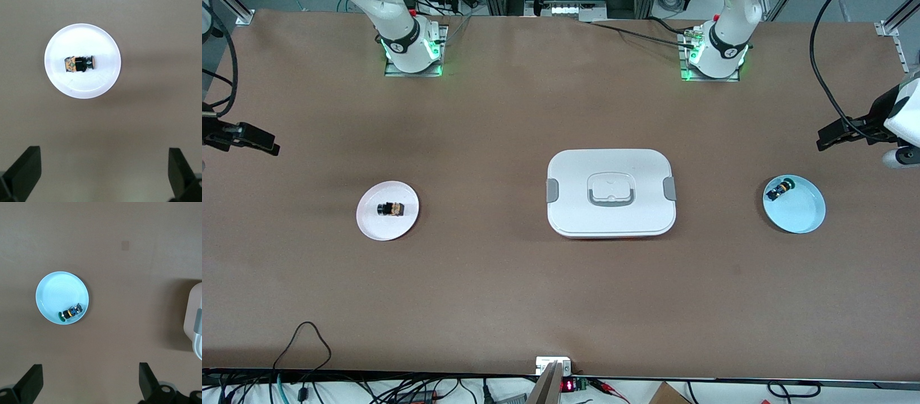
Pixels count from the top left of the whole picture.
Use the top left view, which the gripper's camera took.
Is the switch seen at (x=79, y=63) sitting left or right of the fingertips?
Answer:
Left
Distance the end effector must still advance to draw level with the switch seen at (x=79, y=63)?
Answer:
14 in
